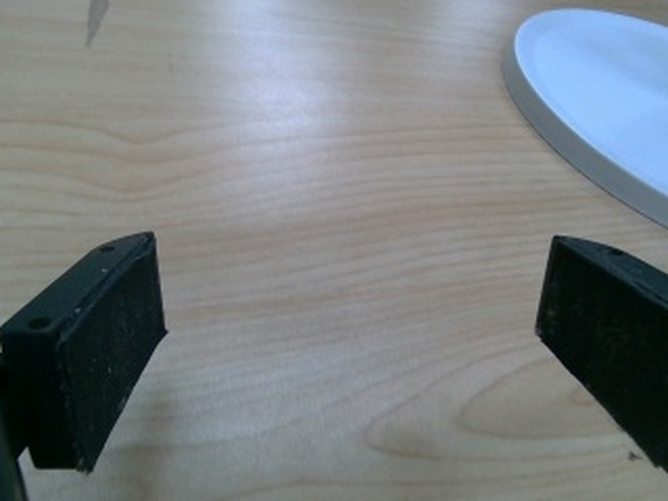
Estimate the distance from the camera to pixel (86, 209). Use centimeters. Roughly is fine. Leave out the unit. Answer: 14
Depth to pixel (502, 287), please. Use centimeters. Roughly is fine. Leave out the unit. Answer: 16
If I'm looking through this camera, how far away is pixel (358, 65)? Use centimeters. Roughly is fine. Leave out the unit. Answer: 23
Taking pixel (543, 372) as the closer one, how much farther is pixel (122, 26)? Use centimeters. Roughly is fine. Leave out the unit. Answer: 7
